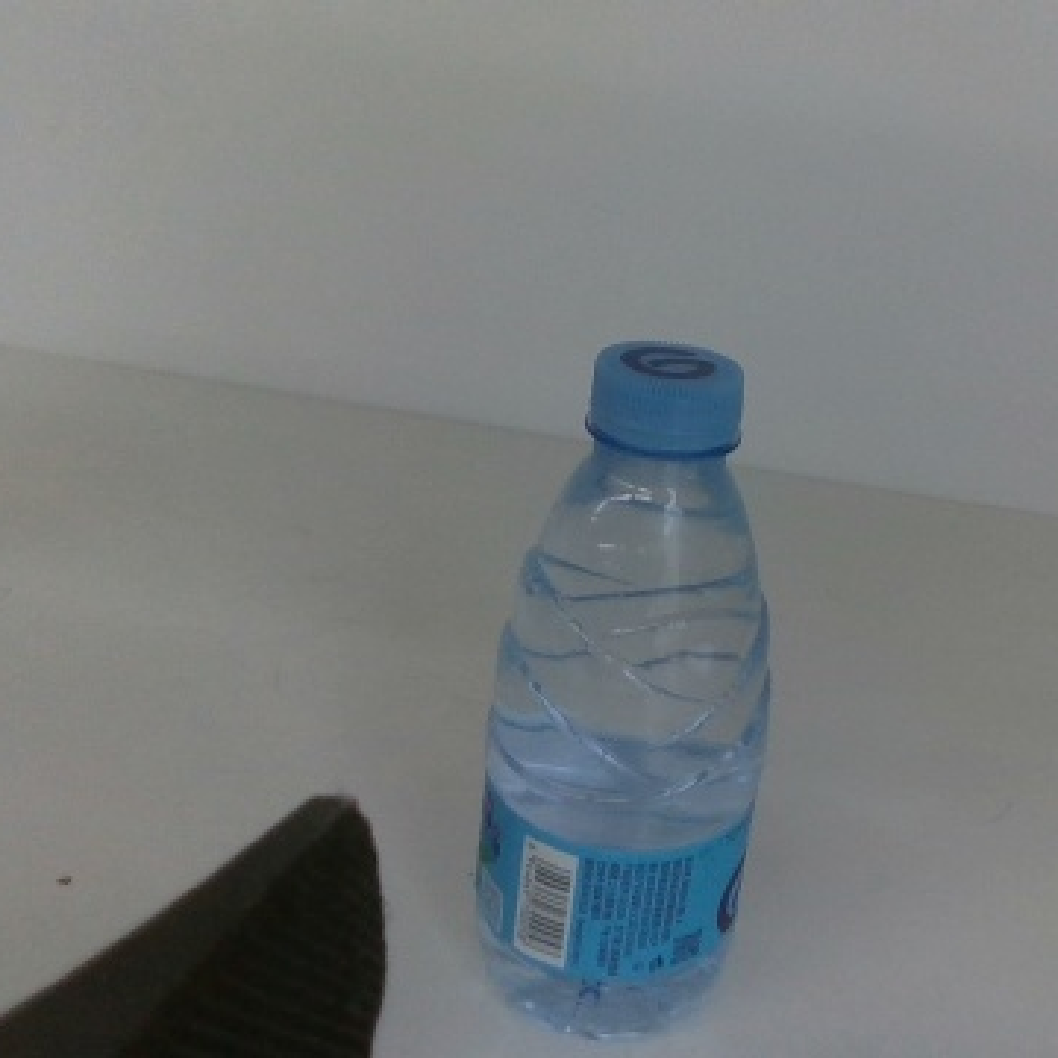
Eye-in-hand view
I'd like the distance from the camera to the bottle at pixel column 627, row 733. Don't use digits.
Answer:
twenty-eight centimetres
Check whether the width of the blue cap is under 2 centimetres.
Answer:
no
